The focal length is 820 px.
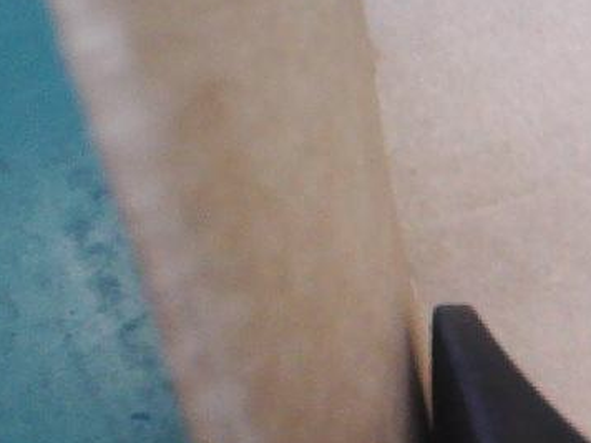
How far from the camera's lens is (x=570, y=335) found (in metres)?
0.160

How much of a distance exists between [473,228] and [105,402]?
3.31 inches

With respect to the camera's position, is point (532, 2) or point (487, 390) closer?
point (487, 390)

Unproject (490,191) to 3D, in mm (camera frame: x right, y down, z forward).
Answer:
(37, -6, 154)

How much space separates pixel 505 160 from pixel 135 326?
0.081 m

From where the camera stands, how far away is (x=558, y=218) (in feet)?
0.504

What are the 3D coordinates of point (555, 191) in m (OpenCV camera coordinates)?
(0.049, -0.006, 0.152)

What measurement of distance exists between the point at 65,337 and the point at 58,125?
0.144 ft

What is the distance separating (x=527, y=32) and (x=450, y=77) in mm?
16

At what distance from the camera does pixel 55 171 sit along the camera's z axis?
0.164 metres

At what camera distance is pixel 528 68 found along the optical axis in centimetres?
14.7

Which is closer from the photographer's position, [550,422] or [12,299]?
[550,422]

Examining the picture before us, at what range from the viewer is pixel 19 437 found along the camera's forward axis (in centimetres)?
18.3

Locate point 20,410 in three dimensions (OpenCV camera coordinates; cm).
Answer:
(-5.6, 3.9, 18.1)

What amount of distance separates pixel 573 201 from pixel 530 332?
0.028 meters

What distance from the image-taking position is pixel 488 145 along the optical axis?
0.151 meters

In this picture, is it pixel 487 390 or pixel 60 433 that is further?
pixel 60 433

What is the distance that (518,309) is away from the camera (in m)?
0.159

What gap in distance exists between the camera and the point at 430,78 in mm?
149

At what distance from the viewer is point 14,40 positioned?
6.22 inches

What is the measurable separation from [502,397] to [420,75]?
0.248 ft
